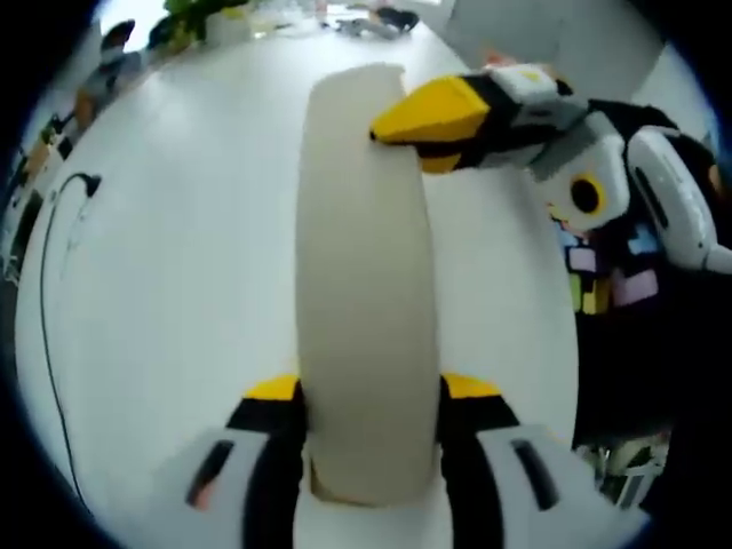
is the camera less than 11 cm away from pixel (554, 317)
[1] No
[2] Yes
[1] No
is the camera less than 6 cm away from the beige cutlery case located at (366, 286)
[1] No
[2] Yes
[1] No
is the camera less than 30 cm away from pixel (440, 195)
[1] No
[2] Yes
[2] Yes
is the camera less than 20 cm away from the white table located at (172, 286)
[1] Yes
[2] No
[1] Yes
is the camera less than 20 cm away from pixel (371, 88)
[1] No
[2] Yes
[2] Yes
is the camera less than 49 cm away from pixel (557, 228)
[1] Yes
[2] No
[1] Yes
